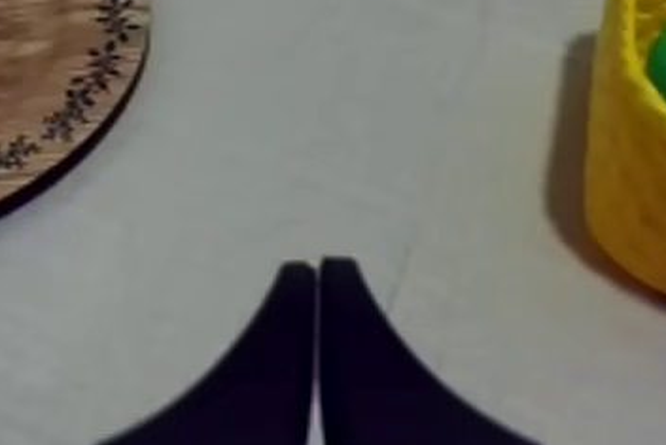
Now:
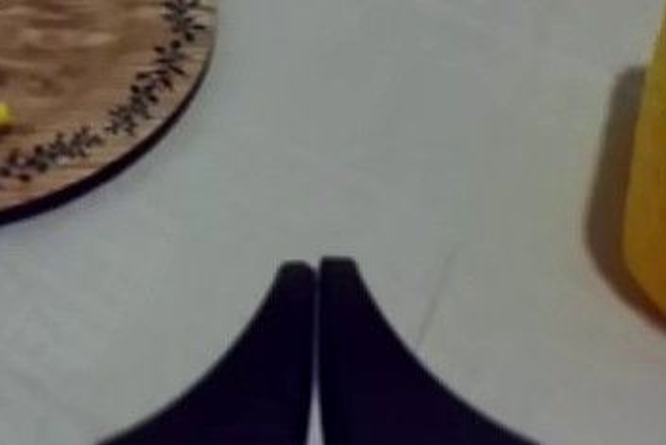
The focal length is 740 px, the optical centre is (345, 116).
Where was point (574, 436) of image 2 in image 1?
[552, 414]
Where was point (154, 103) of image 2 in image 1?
[89, 106]
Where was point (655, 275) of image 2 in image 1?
[622, 240]
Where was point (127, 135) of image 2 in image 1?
[64, 141]
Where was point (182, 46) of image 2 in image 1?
[117, 47]
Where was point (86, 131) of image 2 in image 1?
[22, 140]
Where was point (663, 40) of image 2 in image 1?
[609, 2]
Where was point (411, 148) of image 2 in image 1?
[358, 132]
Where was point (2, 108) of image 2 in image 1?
out of view
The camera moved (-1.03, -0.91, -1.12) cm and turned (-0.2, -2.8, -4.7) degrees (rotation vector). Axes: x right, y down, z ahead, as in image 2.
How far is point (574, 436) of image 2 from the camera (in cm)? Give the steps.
Match in image 1: (552, 414)
Lens distortion: too large to triangulate
Depth ≈ 28.6 cm
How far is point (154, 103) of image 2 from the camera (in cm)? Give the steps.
Match in image 1: (89, 106)
Lens distortion: too large to triangulate
Depth ≈ 35.7 cm
